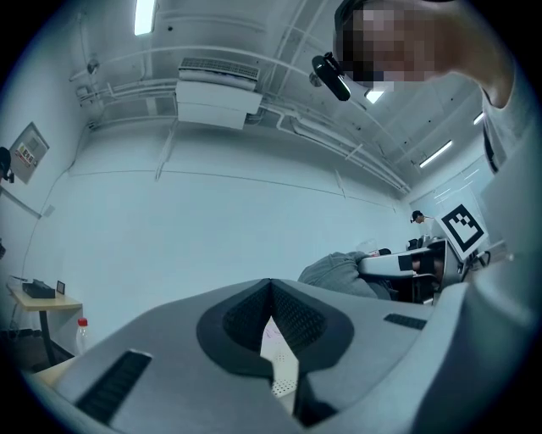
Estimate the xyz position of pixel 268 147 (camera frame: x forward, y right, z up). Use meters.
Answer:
(1.868, -0.029, 1.078)

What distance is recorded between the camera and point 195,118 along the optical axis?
124.8cm

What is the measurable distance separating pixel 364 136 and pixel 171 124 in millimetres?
4120

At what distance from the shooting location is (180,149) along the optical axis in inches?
52.00

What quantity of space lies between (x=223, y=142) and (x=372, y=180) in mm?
3838

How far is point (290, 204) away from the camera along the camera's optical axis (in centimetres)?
152.4

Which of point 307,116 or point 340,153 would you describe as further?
point 340,153

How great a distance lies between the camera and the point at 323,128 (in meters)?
1.516

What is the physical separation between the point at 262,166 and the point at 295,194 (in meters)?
0.571

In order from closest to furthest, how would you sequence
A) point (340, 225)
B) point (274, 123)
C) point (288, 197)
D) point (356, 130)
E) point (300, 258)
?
point (300, 258), point (288, 197), point (340, 225), point (274, 123), point (356, 130)

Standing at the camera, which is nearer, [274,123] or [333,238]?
[333,238]

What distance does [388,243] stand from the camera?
2.138 meters

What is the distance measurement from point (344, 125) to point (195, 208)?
3.346 metres

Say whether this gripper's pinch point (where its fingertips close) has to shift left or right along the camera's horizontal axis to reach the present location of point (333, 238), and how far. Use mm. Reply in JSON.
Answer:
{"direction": "right", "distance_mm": 823}

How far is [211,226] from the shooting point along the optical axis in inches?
43.20

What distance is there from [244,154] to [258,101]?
703 millimetres

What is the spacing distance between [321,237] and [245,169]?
1273 mm

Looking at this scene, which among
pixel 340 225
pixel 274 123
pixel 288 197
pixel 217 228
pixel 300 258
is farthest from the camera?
pixel 274 123

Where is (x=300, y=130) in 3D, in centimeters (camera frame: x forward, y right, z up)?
(154.0, 41.5, 117.3)

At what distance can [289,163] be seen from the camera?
1886 millimetres

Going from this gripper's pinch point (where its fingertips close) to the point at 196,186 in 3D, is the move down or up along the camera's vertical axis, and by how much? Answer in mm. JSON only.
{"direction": "up", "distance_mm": 356}

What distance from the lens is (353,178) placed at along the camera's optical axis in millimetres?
2516

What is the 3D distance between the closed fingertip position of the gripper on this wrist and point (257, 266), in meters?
1.079

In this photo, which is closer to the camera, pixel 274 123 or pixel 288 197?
pixel 288 197

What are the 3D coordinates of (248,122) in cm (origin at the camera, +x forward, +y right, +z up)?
(160.8, -30.9, 137.0)

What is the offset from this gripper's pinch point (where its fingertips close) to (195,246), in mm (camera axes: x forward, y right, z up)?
(871, -638, -198)

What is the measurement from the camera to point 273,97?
1.420 m
